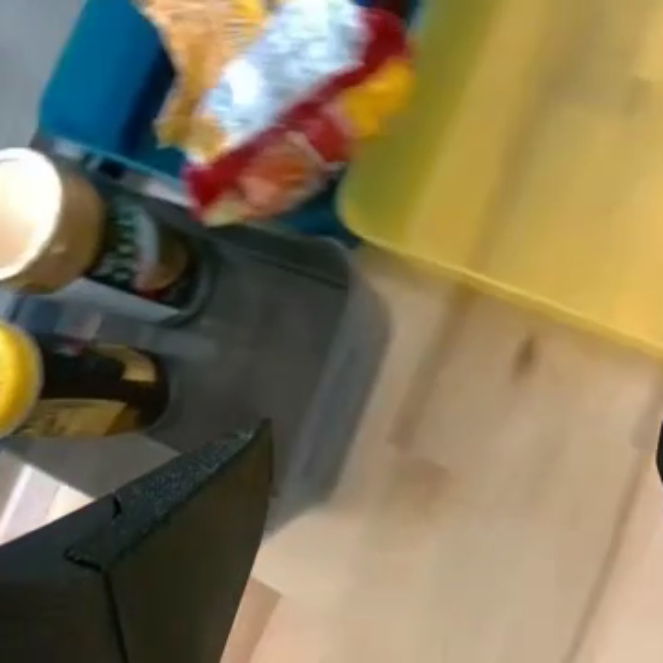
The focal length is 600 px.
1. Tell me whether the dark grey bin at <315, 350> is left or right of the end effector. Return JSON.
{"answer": "left"}
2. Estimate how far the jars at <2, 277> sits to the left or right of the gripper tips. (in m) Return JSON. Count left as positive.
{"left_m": 0.177}
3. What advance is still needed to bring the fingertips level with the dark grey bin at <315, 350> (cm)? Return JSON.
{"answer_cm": 20.7}
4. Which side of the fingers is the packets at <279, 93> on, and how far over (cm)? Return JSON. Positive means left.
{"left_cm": 6.1}
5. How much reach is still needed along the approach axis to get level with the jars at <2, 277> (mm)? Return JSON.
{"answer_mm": 137}
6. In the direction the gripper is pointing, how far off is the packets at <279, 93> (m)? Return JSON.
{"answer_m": 0.147}
